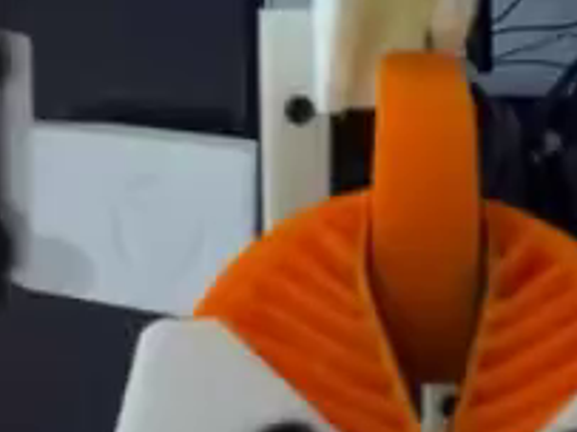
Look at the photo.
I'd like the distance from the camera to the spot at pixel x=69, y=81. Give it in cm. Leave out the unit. 239.0
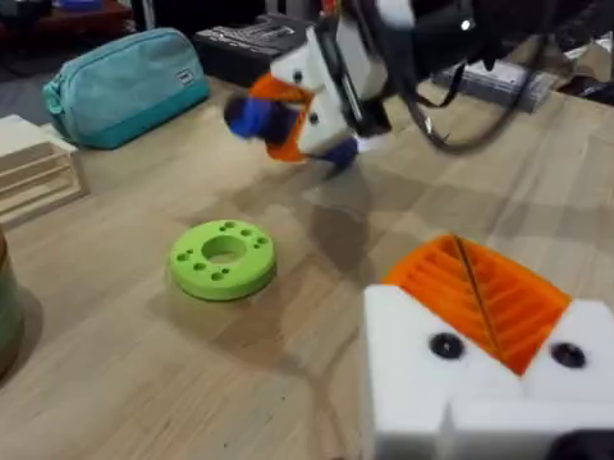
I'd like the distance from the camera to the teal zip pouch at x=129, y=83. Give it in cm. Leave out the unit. 58.7
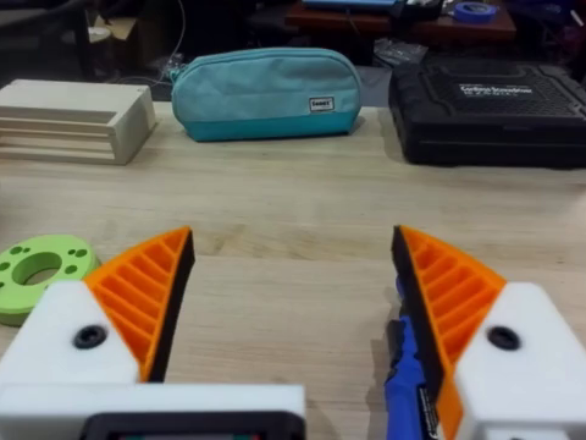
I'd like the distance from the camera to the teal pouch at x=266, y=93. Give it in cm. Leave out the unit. 54.2
